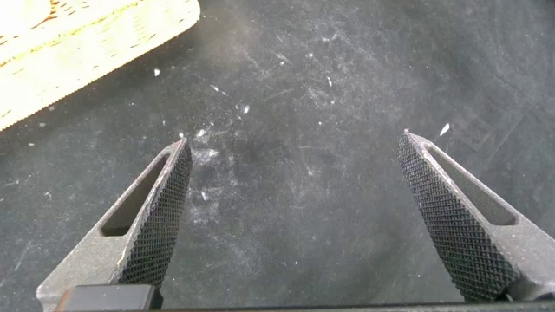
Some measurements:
Prompt: Would you say pixel (171, 172) sits under 200 millimeters away from the camera? Yes or no?
Response: yes

Prompt: Quick one: depth of pixel (487, 232) (millimeters)? Digits only.
Response: 73

Prompt: How big is the depth gap between pixel (219, 65) and pixel (224, 255) (millimeters)? Digits only.
Response: 53

